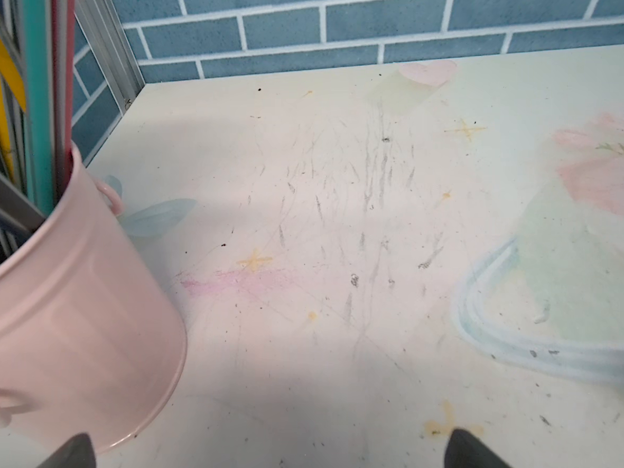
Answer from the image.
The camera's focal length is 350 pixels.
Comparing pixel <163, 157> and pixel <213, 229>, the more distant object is pixel <163, 157>.
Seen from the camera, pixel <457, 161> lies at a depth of 0.283 m.
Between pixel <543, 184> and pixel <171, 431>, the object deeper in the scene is pixel <543, 184>.
